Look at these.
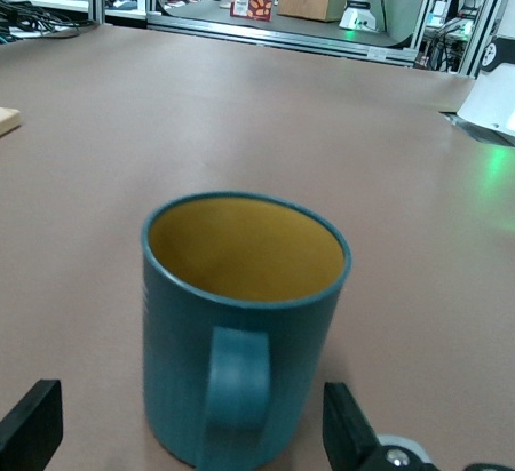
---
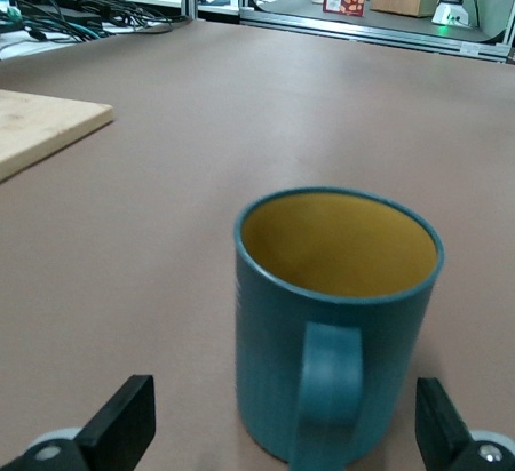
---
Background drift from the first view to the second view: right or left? right
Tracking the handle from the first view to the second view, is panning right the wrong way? no
